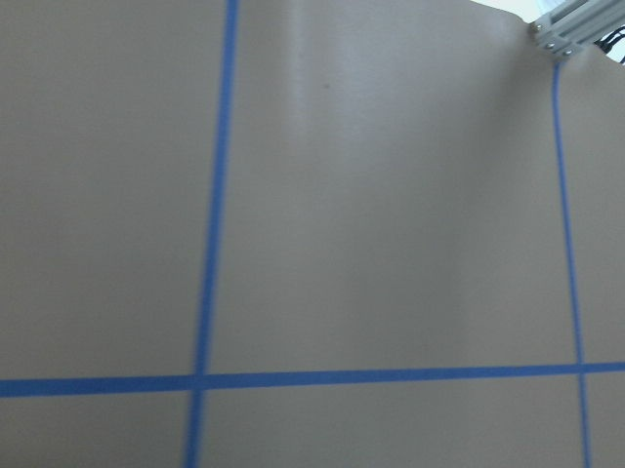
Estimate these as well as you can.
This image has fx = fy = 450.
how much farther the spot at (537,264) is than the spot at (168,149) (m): 0.129
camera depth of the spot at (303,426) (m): 0.333
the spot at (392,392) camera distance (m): 0.368
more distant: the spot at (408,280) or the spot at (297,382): spot at (408,280)
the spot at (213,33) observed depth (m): 0.365
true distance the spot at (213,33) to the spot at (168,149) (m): 0.108
